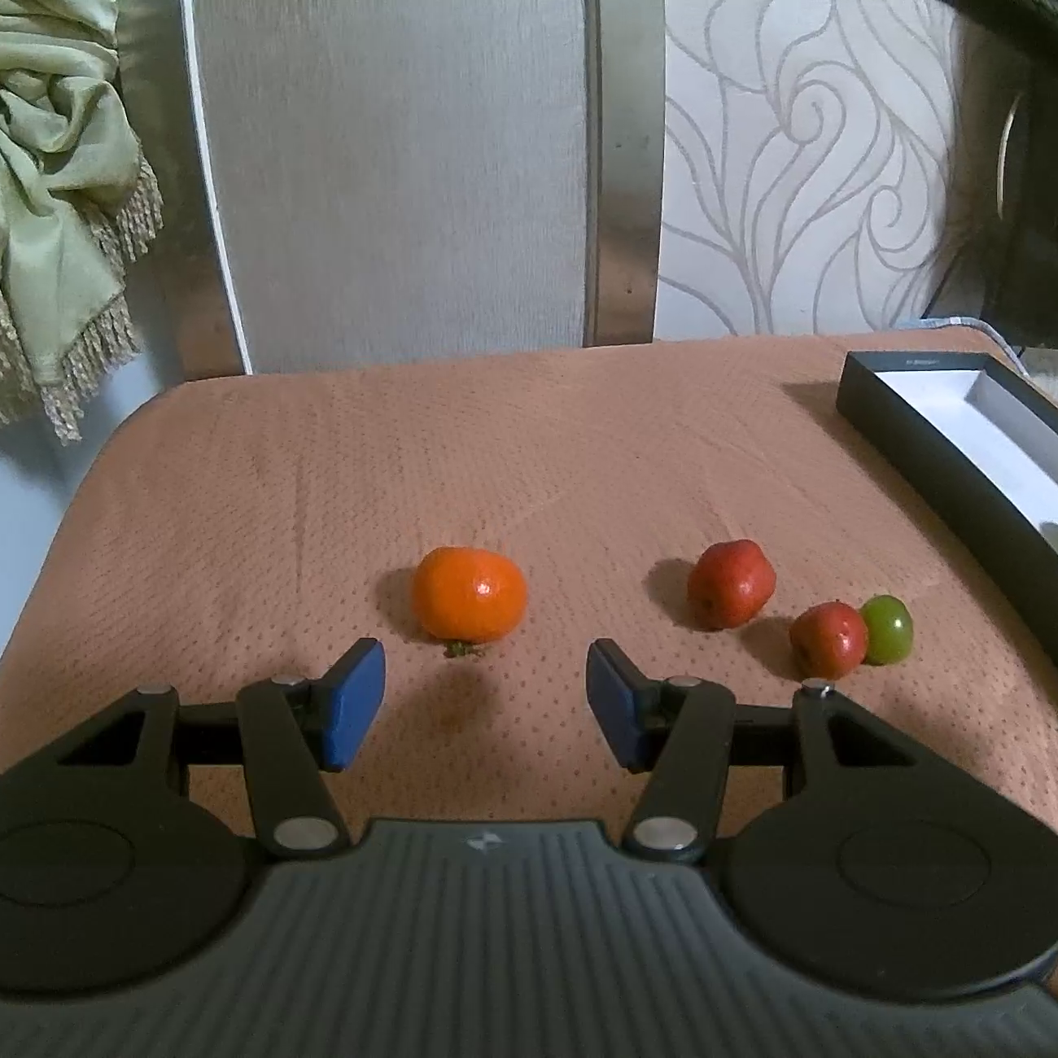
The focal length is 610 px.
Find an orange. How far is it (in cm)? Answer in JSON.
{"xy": [468, 592], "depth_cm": 20.9}
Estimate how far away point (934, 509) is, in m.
0.273
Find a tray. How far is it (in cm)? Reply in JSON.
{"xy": [983, 446], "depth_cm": 32.1}
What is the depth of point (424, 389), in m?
0.391
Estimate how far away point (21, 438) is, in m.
0.442
